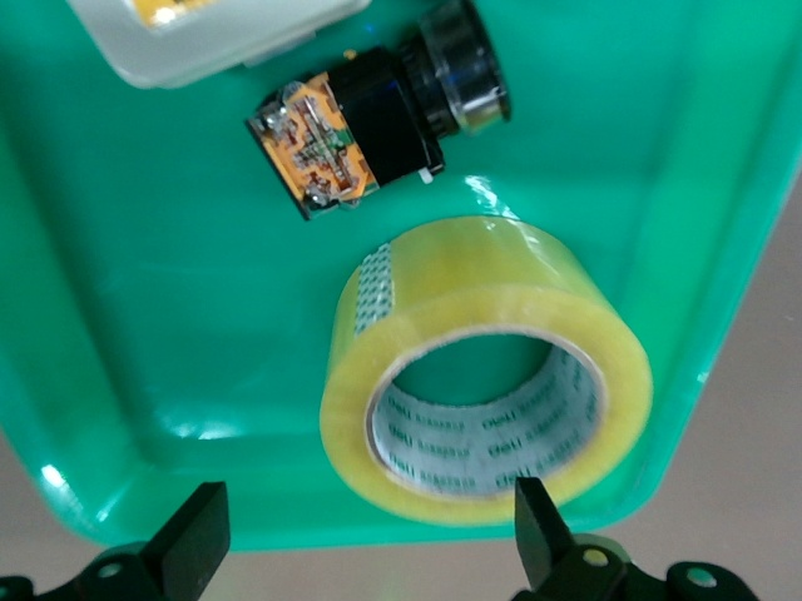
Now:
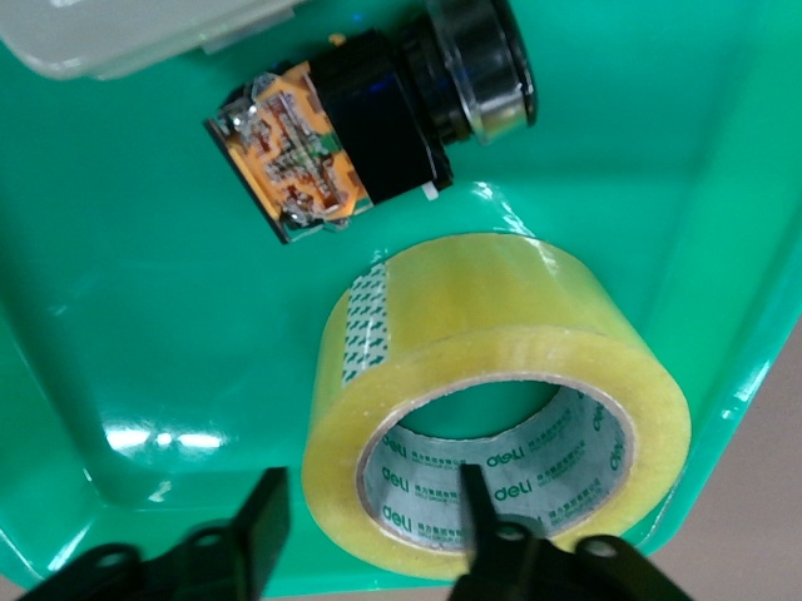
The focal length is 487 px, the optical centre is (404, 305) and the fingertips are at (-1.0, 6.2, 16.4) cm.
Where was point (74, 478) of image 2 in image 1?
[118, 440]
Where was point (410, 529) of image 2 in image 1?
[413, 474]
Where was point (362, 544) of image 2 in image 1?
[371, 485]
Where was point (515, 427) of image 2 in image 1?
[508, 395]
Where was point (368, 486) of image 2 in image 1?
[376, 434]
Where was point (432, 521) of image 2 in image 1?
[433, 470]
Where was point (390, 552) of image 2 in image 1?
[395, 496]
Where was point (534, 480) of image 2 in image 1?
[523, 437]
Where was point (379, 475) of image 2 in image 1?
[386, 429]
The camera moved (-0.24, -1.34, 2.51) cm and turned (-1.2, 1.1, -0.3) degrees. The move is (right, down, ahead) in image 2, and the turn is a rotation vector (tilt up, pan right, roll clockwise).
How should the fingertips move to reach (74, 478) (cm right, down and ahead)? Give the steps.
Match in image 1: (118, 440)
Lens distortion: small
With the camera's turn undone = (118, 440) rotated by (1.2, -1.1, 0.3) degrees = (106, 429)
Parallax in y = 429 - 478 = -49 px
Pixels from centre = 429 - 305 = 124 px
Depth = (focal length * move down - pixels from centre * move ahead) / parallax = (487 * (-1.34) - 124 * 2.51) / (-49) = (-652.58 - 311.24) / (-49) = -963.82 / (-49) = 19.7 cm
Right of the camera ≈ -13.5 cm
Down from the camera ≈ 7.1 cm
Offset = (right, down, depth) - fingertips = (-13.5, 7.1, 19.7) - (-1.0, 6.2, 16.4) = (-12.5, 0.9, 3.3) cm
Between the fingers? no
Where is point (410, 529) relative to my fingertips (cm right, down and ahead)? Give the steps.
Match in image 1: (413, 474)
Lens distortion: small
With the camera's turn undone = (413, 474) rotated by (1.2, -1.1, 0.3) degrees = (403, 463)
Parallax in y = 463 - 529 = -66 px
Pixels from centre = 463 - 305 = 158 px
Depth = (focal length * move down - pixels from centre * move ahead) / parallax = (487 * (-1.34) - 158 * 2.51) / (-66) = (-652.58 - 396.58) / (-66) = -1049.16 / (-66) = 15.9 cm
Right of the camera = (x - centre x) * depth / focal length = (410 - 404) * 15.9 / 487 = 0.2 cm
Down from the camera = (y - centre y) * depth / focal length = (529 - 305) * 15.9 / 487 = 7.3 cm
Offset = (right, down, depth) - fingertips = (0.2, 7.3, 15.9) - (-1.0, 6.2, 16.4) = (1.2, 1.1, -0.5) cm
Between the fingers? maybe
